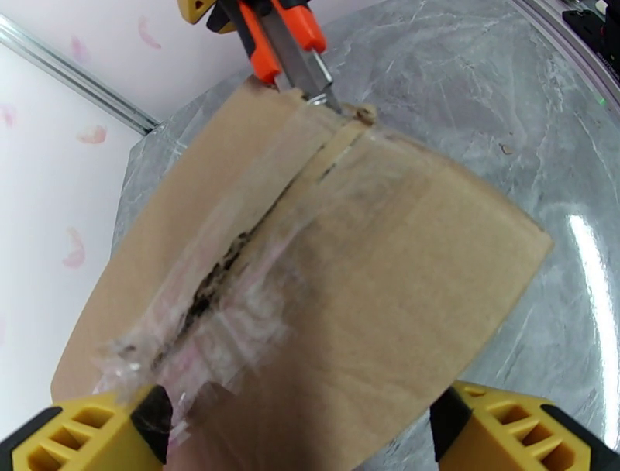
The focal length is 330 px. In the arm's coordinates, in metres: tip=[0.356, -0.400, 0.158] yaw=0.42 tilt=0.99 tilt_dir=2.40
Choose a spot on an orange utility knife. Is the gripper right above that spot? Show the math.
Orange utility knife: pixel (290, 43)
Going straight down, the gripper lands at: (310, 402)
Error right in the image ≈ 0.011 m, ignoring height (the point only appears left of the landing spot because of the viewpoint)
Error up in the image ≈ 0.119 m
Image right, in the arm's axes = (cos(yaw), sin(yaw)) = (cos(0.42), sin(0.42)) = (0.913, 0.408)
Image up, in the arm's axes = (-sin(yaw), cos(yaw)) = (-0.408, 0.913)
Move = error right × image right + error up × image up = 0.011 × (0.913, 0.408) + 0.119 × (-0.408, 0.913) = (-0.039, 0.113) m
Target = tip + move = (0.356, -0.400) + (-0.039, 0.113) = (0.317, -0.287) m
Length of the move = √((-0.039)² + 0.113²) = 0.120 m
Lined up (within 0.02 m)? 0.120 ≥ 0.02, so no
